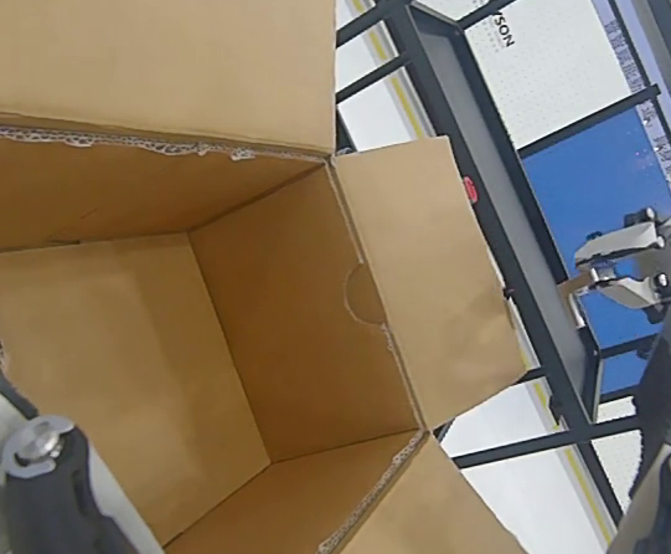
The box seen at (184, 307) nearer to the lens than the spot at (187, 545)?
no
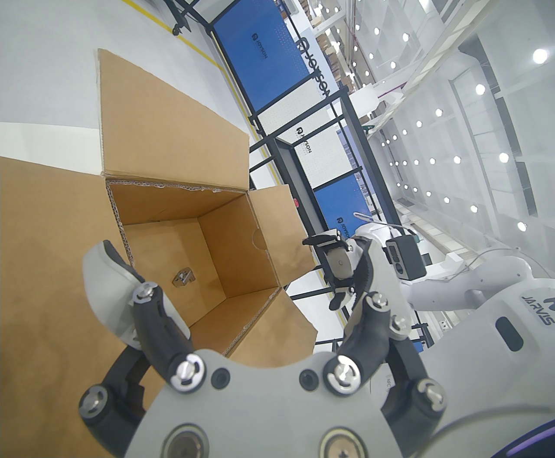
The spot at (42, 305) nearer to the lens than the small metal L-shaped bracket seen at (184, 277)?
yes
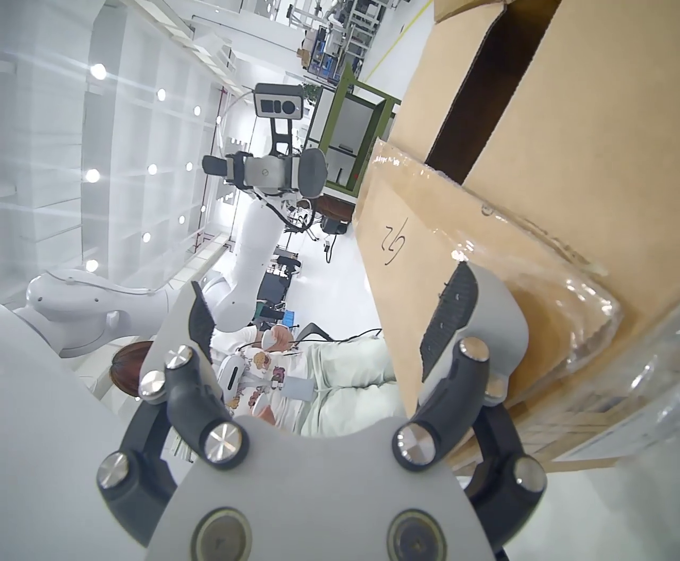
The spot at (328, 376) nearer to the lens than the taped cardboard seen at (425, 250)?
no
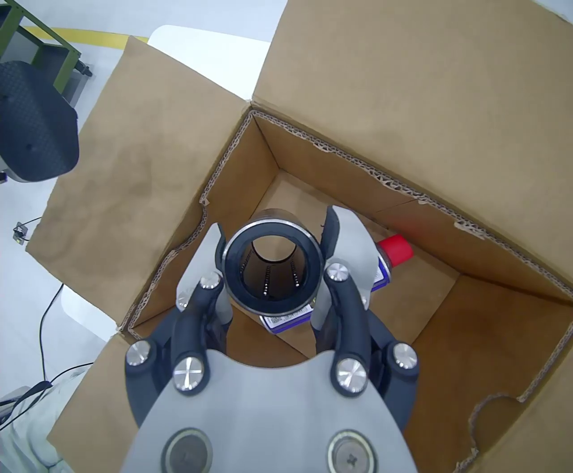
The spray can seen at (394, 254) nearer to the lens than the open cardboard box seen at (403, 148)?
no
